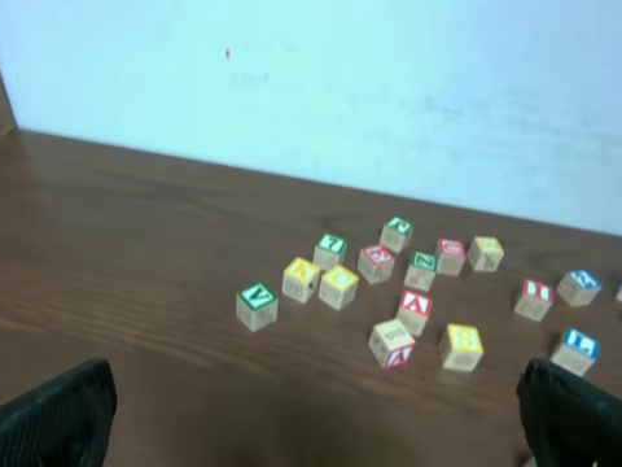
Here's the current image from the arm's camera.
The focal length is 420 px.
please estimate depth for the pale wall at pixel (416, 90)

554 mm

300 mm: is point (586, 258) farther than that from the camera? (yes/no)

yes

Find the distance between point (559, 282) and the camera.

529 mm

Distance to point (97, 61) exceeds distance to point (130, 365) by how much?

230 mm

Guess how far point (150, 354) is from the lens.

380 mm

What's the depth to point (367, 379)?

386 mm

